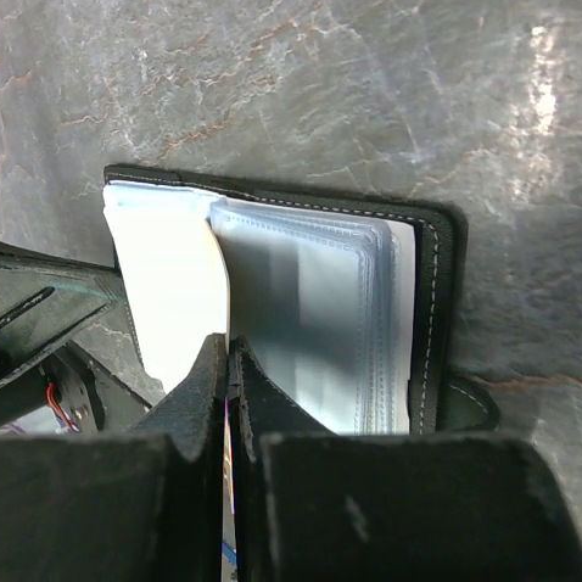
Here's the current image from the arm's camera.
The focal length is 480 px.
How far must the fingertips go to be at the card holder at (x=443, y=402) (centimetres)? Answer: 6.4
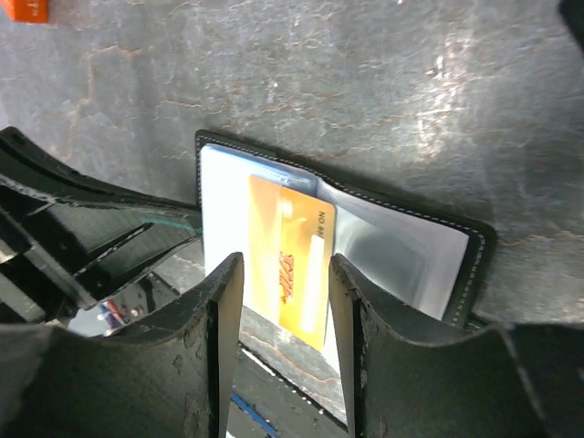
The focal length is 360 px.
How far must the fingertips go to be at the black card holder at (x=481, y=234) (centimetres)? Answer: 7.4
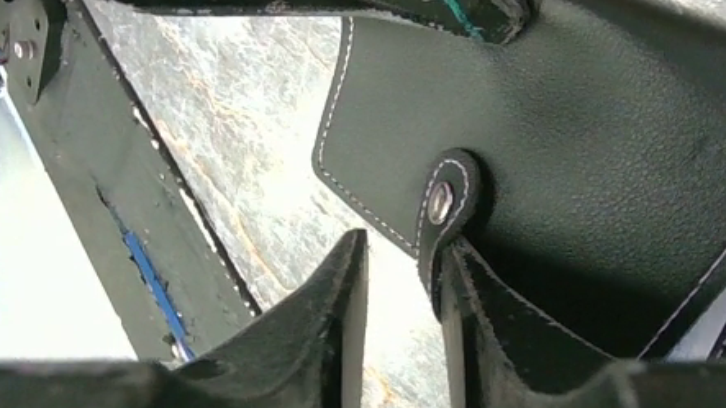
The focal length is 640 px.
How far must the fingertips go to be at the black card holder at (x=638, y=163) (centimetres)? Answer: 5.7
